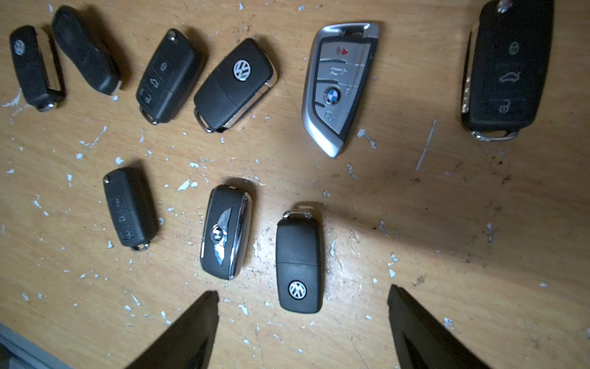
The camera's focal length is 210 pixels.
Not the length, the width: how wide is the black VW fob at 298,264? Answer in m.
0.033 m or so.
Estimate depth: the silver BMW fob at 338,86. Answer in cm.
Roughly 12.9 cm from the viewpoint.
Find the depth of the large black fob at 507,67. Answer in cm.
Estimated at 10.9 cm.
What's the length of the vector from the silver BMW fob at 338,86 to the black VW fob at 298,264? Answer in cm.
Best guess: 11.2 cm.
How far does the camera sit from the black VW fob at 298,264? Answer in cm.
About 14.1 cm.
